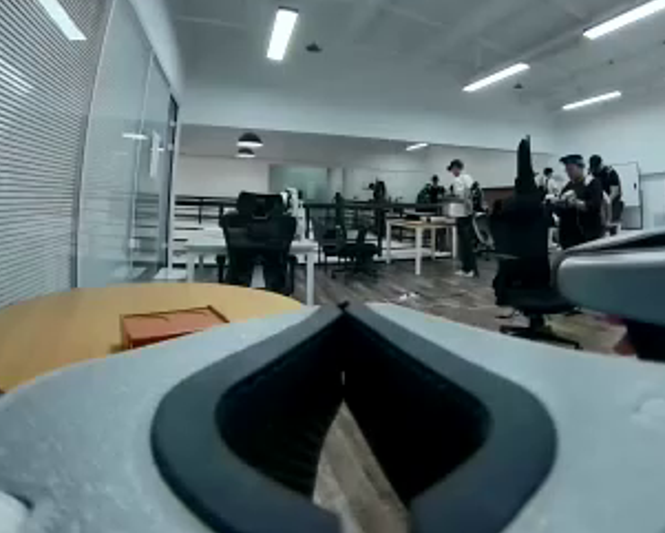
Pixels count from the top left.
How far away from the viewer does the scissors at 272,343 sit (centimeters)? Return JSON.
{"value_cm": null}
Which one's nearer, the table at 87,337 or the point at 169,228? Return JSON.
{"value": "table at 87,337"}
